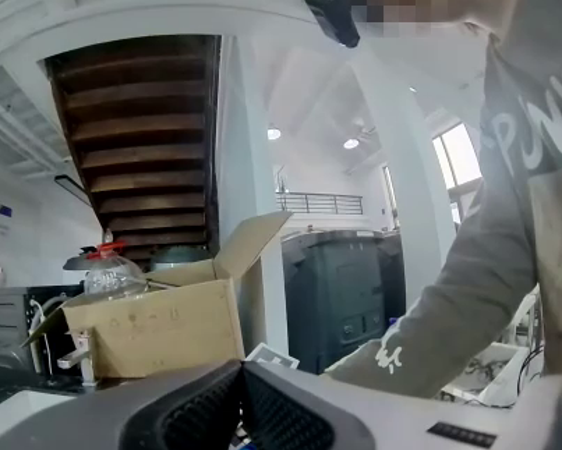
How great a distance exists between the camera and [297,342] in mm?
1060

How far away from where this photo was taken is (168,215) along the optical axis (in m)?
2.268

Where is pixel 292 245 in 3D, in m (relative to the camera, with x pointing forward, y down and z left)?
(1.125, 0.110, -0.061)

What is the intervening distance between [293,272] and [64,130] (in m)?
2.132

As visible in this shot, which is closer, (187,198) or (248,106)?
(248,106)

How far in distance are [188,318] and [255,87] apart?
3.999 feet

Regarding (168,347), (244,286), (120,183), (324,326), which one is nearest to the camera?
(168,347)

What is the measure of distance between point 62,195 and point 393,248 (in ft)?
15.058

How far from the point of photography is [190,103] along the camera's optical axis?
1.567 meters

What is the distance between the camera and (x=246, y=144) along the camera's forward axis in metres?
1.074

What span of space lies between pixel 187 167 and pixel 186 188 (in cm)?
24.0

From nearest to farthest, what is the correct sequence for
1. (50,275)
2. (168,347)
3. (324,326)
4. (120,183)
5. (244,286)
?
(168,347)
(324,326)
(244,286)
(120,183)
(50,275)

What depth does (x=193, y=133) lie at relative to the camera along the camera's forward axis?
171.8 cm

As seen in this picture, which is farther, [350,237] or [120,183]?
[120,183]

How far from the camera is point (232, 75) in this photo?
1.300m

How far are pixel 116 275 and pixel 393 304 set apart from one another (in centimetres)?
152.8

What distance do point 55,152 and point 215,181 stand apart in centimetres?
203.7

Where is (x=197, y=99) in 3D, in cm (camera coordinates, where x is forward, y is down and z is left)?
(154.9, -105.6, 63.4)

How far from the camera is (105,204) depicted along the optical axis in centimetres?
182.6

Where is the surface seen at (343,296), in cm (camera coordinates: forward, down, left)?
(102.7, 34.8, -32.5)

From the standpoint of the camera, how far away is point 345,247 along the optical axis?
1086mm

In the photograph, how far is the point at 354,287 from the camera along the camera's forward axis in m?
1.058

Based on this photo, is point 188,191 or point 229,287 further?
point 188,191
